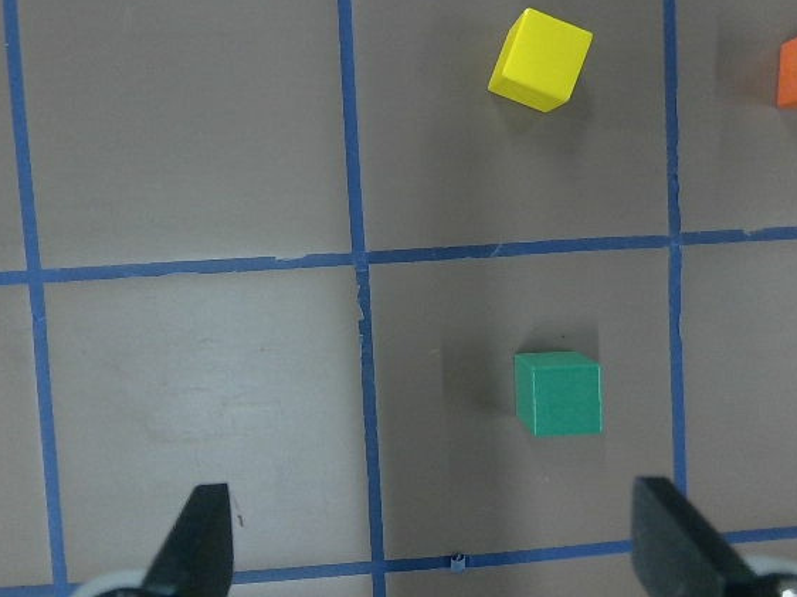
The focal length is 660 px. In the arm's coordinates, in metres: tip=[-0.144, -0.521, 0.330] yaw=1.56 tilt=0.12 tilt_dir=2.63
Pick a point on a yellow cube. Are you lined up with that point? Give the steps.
Yellow cube: at (543, 54)
Going straight down, the gripper lands at: (371, 331)
Error right in the picture ≈ 0.118 m
Error up in the picture ≈ 0.189 m
Picture right, in the arm's axes = (cos(yaw), sin(yaw)) = (cos(1.56), sin(1.56)) = (0.011, 1.000)
Picture up, in the arm's axes = (-sin(yaw), cos(yaw)) = (-1.000, 0.011)
Move = error right × picture right + error up × picture up = 0.118 × (0.011, 1.000) + 0.189 × (-1.000, 0.011) = (-0.188, 0.120) m
Target = tip + move = (-0.144, -0.521) + (-0.188, 0.120) = (-0.332, -0.401) m
Length of the move = √((-0.188)² + 0.120²) = 0.223 m
Lined up (within 0.02 m)? 0.223 ≥ 0.02, so no
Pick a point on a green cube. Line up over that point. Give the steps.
Green cube: at (559, 383)
Going straight down, the gripper lands at: (371, 331)
Error right in the picture ≈ 0.128 m
Error up in the picture ≈ -0.035 m
Picture right, in the arm's axes = (cos(yaw), sin(yaw)) = (cos(1.56), sin(1.56)) = (0.011, 1.000)
Picture up, in the arm's axes = (-sin(yaw), cos(yaw)) = (-1.000, 0.011)
Move = error right × picture right + error up × picture up = 0.128 × (0.011, 1.000) + (-0.035) × (-1.000, 0.011) = (0.036, 0.128) m
Target = tip + move = (-0.144, -0.521) + (0.036, 0.128) = (-0.108, -0.393) m
Length of the move = √(0.036² + 0.128²) = 0.133 m
Already lined up (within 0.02 m)? 0.133 ≥ 0.02, so no
